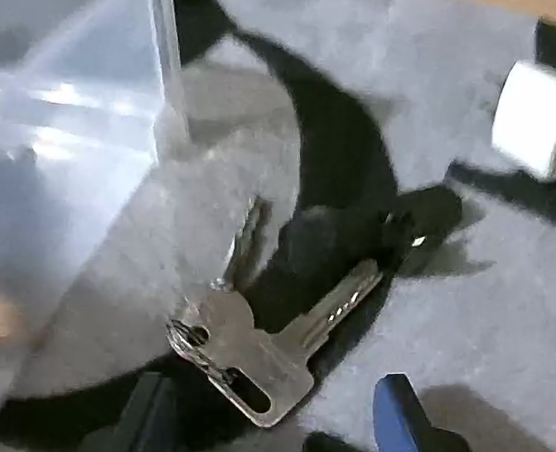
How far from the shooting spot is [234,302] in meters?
0.14

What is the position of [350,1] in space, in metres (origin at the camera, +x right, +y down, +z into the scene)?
(0.039, -0.121, 0.255)

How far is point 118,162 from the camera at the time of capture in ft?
0.57

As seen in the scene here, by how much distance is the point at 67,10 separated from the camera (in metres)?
0.16

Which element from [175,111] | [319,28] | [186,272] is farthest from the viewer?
[319,28]

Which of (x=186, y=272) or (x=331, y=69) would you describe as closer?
(x=186, y=272)

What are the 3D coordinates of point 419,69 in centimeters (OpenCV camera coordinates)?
(6.3, -7.1, 21.7)

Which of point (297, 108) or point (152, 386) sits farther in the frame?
point (297, 108)

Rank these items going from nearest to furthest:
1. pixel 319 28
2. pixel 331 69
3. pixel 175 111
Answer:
pixel 175 111, pixel 331 69, pixel 319 28

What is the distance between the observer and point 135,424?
9.0 cm

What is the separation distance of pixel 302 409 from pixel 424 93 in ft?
0.47

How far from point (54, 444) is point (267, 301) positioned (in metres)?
0.07

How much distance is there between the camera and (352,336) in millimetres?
142

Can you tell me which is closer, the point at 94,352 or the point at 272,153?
the point at 94,352

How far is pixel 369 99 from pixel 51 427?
0.17 meters

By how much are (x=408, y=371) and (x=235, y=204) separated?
0.257 feet

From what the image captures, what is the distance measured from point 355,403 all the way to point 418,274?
47 mm

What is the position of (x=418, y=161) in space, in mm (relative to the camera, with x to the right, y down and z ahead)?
(51, -24, 183)

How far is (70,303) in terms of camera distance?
149mm

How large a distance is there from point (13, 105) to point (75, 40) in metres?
0.03

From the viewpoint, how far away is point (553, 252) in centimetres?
15.8

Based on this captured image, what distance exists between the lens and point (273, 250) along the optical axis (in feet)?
0.53

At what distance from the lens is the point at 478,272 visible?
0.15m
